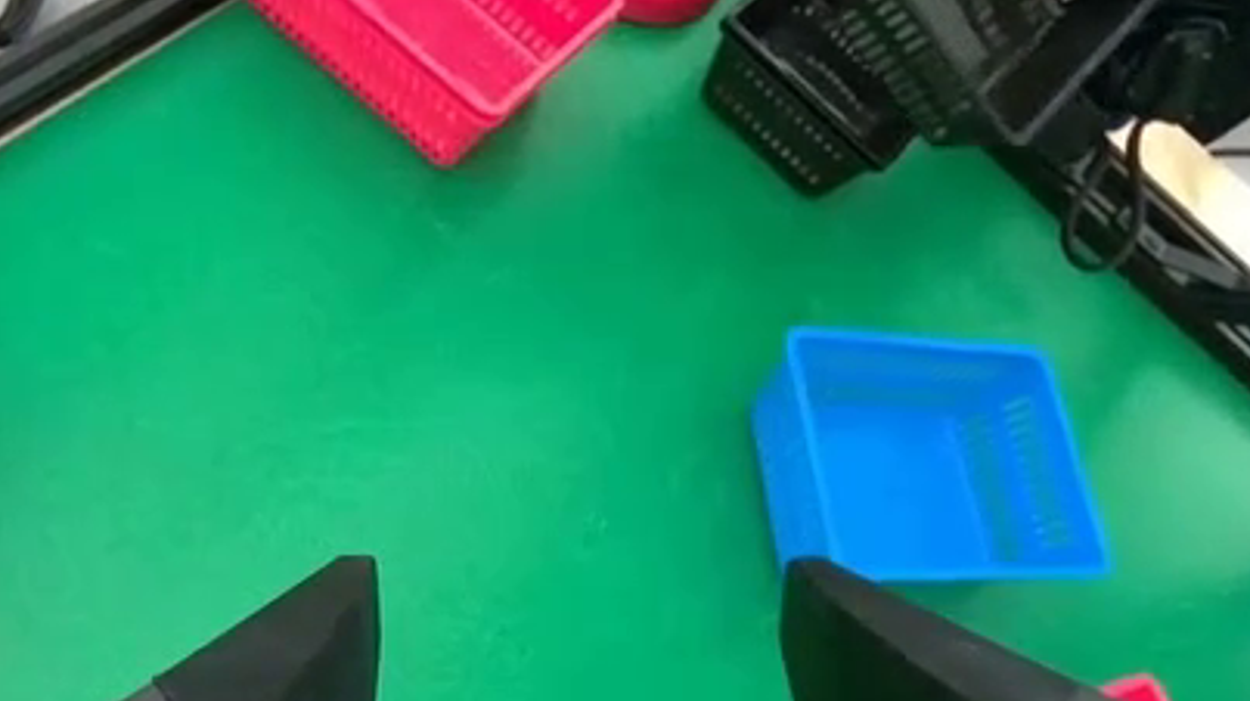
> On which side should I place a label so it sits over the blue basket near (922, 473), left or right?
right
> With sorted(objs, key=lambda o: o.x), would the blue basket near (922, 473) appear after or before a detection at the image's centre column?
after
